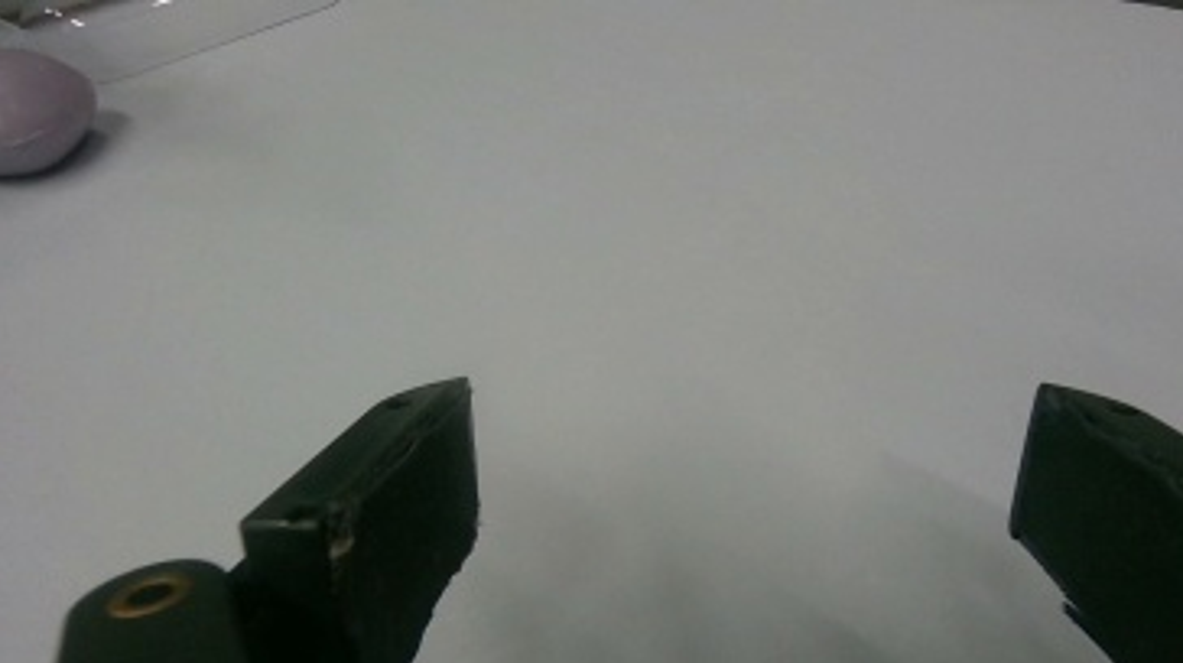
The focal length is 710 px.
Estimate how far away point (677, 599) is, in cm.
13.3
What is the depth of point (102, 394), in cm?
16.5
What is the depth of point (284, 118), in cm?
25.8
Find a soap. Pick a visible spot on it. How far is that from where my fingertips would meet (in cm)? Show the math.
Where the fingertips would meet: pixel (730, 430), depth ≈ 11.2 cm
Soap: pixel (30, 112), depth ≈ 21.7 cm
Forward = object depth - fingertip depth = 21.7 - 11.2 = 10.5 cm
Right of the fingertips ≈ -20.7 cm
Down from the fingertips ≈ -9.2 cm
Straight-line distance = √(forward² + right² + down²) = √(10.5² + (-20.7)² + (-9.2)²) = 25.0 cm
